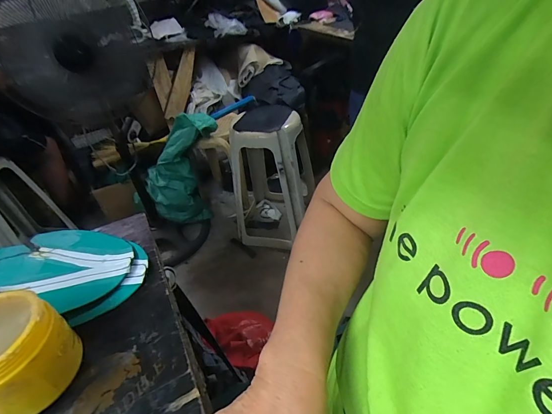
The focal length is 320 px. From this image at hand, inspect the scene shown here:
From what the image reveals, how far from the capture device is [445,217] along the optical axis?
19.0 centimetres

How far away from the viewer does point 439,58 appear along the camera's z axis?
7.57 inches

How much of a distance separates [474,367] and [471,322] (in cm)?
2.7

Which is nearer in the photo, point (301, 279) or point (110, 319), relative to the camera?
point (301, 279)

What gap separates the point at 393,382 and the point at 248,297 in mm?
1045

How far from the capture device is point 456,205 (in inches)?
7.23

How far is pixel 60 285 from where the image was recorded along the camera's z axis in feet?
1.344

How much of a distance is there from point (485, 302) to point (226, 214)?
1551 millimetres

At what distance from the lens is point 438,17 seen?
0.196 metres

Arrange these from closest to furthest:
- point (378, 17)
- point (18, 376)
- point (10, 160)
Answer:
point (18, 376), point (378, 17), point (10, 160)

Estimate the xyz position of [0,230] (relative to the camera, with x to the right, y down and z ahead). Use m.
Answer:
(-1.190, 0.103, 1.401)

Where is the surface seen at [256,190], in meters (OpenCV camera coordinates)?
(-0.102, -0.088, 1.684)

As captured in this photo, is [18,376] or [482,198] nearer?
[482,198]

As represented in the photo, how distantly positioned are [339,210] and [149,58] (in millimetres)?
1590

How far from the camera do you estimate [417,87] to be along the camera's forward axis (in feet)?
0.682

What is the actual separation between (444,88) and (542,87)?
0.049 meters

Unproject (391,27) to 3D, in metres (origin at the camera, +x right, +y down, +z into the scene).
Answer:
(0.381, -0.593, 1.041)

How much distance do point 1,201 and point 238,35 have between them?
4.496 ft

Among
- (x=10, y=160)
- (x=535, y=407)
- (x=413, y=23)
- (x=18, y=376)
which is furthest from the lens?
(x=10, y=160)

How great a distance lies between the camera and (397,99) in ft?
0.747

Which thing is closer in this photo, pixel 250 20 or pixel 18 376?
pixel 18 376

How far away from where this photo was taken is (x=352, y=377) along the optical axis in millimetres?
279

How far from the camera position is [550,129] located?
14.6 cm
